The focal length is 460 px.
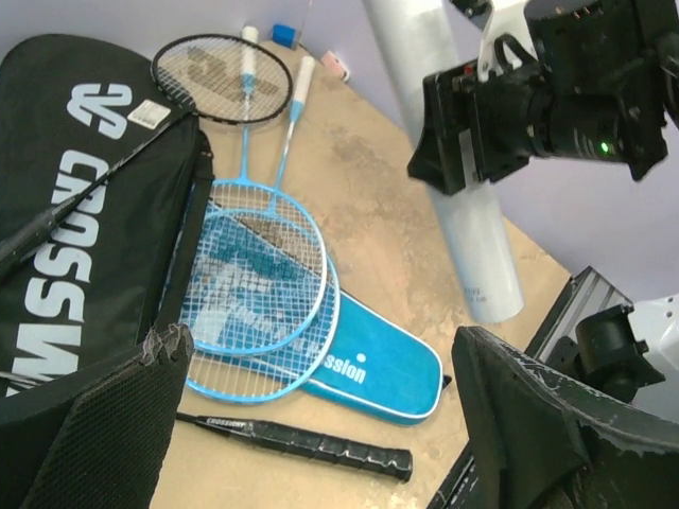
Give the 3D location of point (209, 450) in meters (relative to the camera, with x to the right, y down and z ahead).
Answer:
(-0.114, 0.171, 0.400)

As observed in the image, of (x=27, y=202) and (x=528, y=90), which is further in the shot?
(x=27, y=202)

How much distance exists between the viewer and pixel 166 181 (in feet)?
1.770

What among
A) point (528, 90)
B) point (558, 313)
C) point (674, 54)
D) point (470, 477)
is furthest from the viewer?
point (558, 313)

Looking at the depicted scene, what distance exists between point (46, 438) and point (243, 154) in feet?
1.908

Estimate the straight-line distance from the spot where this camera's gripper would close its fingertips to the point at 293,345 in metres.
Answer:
0.340

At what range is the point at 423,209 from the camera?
71.9 cm

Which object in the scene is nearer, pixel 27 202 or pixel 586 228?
pixel 27 202

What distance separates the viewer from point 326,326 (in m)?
0.501

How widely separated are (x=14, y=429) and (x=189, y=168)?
1.725 feet

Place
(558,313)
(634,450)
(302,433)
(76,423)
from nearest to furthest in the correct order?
(634,450) < (76,423) < (302,433) < (558,313)

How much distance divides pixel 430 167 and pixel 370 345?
0.692ft

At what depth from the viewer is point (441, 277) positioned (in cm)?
63.7

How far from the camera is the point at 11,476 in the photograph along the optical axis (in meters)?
0.072

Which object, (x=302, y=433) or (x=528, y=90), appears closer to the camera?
(x=528, y=90)

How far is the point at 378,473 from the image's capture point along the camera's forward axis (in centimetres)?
43.6

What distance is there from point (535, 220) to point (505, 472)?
0.753 metres

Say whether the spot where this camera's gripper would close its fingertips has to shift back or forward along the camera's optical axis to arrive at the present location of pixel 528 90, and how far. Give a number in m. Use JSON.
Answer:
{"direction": "forward", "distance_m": 0.173}

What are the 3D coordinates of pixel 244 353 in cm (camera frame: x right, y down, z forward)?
(-9.1, 9.5, 44.0)

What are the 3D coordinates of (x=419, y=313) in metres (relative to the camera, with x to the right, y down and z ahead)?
(0.103, 0.076, 0.583)

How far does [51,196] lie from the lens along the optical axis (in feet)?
1.586

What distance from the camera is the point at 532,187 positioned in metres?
0.771

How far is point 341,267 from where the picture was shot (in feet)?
1.914

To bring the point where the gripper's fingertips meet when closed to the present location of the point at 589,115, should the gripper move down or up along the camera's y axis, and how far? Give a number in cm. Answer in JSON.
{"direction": "up", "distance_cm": 11.5}

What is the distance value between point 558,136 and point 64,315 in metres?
0.431

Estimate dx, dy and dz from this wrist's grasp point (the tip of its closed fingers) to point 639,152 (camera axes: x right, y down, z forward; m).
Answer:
(0.192, -0.091, 0.131)

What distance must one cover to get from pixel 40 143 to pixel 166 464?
0.373m
